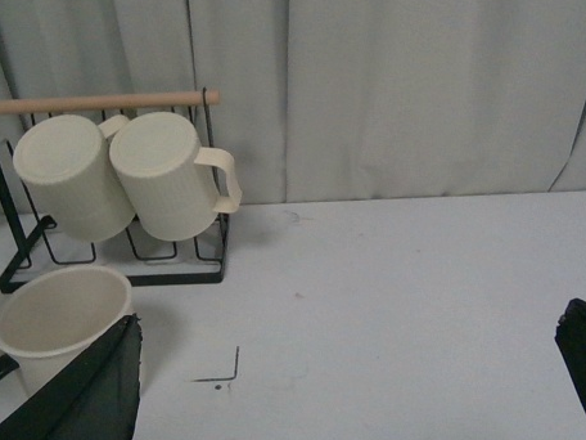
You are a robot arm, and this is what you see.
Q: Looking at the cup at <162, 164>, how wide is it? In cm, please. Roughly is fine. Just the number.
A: 9
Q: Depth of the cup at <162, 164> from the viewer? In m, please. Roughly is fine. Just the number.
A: 0.41
